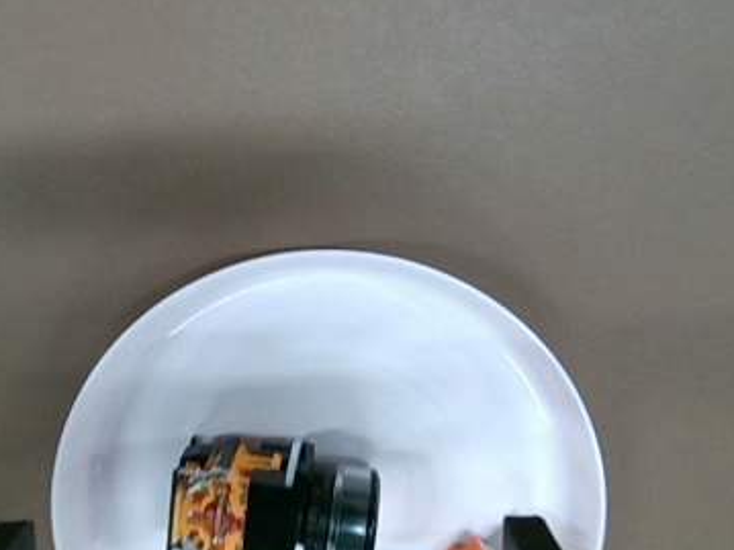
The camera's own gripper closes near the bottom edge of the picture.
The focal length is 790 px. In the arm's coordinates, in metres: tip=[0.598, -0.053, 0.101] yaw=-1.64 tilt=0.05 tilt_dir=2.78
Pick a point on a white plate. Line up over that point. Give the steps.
White plate: pixel (369, 354)
Going straight down, the gripper lands at: (291, 367)
Gap right in the image ~ 0.027 m
Gap up in the image ~ 0.005 m
Image right, in the arm's axes = (cos(yaw), sin(yaw)) = (cos(-1.64), sin(-1.64)) = (-0.069, -0.998)
Image up, in the arm's axes = (-sin(yaw), cos(yaw)) = (0.998, -0.069)
Move = gap right * image right + gap up * image up = 0.027 * (-0.069, -0.998) + 0.005 * (0.998, -0.069) = (0.003, -0.027) m
Goal = tip + move = (0.598, -0.053) + (0.003, -0.027) = (0.601, -0.080) m
Length of the move = sqrt(0.003**2 + (-0.027)**2) = 0.027 m
Lined up before the move (within 0.02 m)? 0.027 >= 0.02, so no
